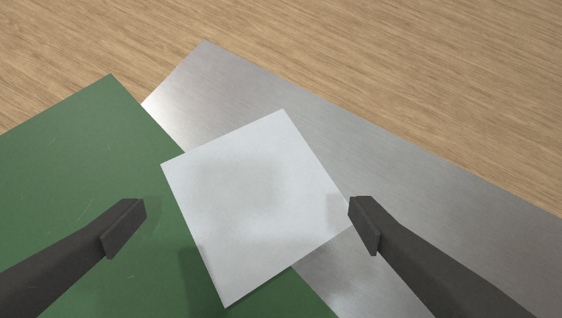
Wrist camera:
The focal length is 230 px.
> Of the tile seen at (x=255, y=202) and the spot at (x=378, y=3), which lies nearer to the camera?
tile seen at (x=255, y=202)
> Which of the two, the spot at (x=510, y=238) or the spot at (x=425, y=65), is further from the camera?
spot at (x=425, y=65)
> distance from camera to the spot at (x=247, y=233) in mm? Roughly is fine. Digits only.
130
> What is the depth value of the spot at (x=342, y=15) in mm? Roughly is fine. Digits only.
1155
